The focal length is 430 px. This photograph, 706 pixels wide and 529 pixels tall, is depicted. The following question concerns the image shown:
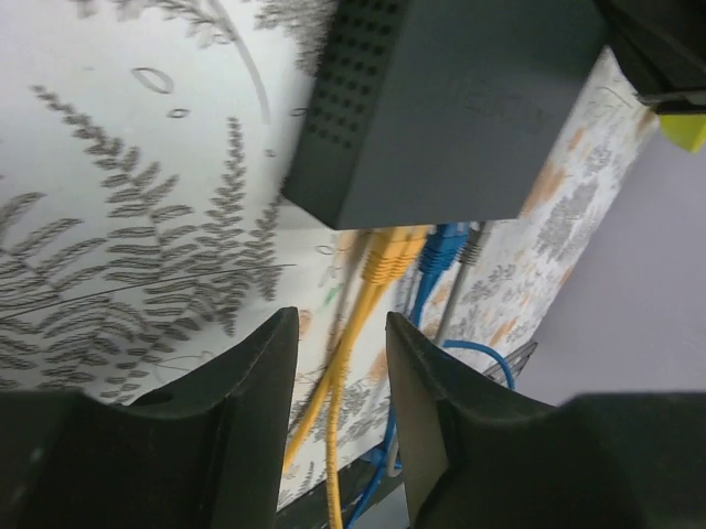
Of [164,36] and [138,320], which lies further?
[138,320]

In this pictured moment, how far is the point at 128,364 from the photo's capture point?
128 mm

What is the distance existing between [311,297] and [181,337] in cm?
5.8

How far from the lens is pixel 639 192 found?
611 millimetres

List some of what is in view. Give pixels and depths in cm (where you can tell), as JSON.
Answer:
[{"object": "switch", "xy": [463, 110], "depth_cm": 14.4}, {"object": "yellow plugs", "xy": [386, 256], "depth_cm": 18.0}, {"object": "yellow cables", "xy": [337, 375]}]

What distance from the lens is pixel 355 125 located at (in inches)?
4.51

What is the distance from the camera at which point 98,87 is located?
87 millimetres

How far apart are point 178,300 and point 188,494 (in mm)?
82

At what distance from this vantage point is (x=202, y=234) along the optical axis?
0.407ft

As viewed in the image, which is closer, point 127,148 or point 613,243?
point 127,148

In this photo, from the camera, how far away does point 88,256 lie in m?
0.103

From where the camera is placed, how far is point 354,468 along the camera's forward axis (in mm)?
350

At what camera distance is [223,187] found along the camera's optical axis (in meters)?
0.121

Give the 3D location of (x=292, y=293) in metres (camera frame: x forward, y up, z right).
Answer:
(0.170, -0.010, -0.020)

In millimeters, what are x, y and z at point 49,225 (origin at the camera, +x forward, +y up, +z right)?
(93, 9, -64)

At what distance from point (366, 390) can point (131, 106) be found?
0.229m

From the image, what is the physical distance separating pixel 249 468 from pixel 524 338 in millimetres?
646

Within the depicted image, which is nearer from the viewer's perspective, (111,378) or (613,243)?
(111,378)
